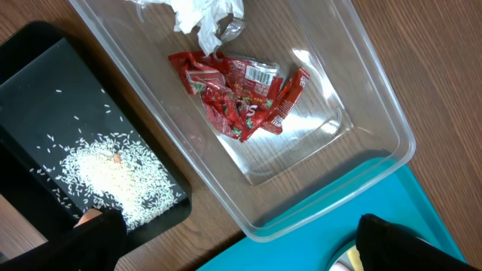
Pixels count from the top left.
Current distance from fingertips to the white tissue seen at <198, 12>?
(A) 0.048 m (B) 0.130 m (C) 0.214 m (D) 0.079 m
(C) 0.214 m
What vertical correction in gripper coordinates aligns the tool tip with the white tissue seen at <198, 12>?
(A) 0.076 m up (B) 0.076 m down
(A) 0.076 m up
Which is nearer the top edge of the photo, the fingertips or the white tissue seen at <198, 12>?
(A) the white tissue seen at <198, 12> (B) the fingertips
(A) the white tissue seen at <198, 12>
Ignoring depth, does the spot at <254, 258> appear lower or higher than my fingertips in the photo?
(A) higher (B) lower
(B) lower
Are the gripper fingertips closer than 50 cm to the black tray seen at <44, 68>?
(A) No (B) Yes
(B) Yes
